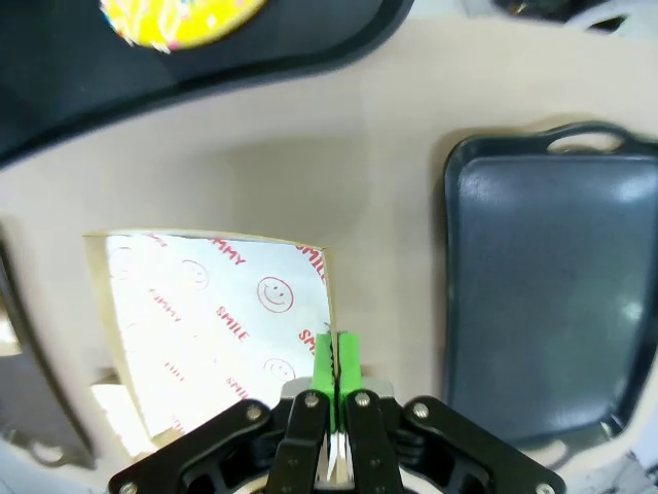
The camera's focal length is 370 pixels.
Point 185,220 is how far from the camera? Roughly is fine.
12 inches from the camera.
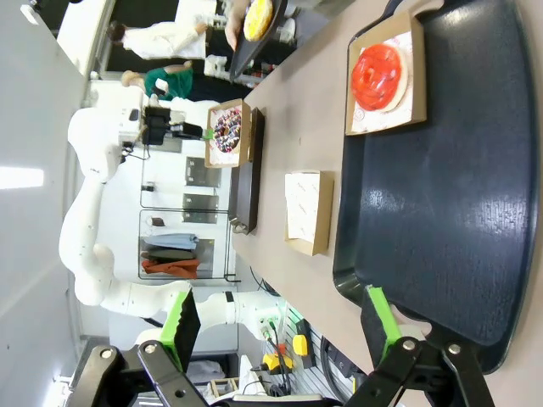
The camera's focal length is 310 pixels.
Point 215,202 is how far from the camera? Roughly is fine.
162 inches from the camera.
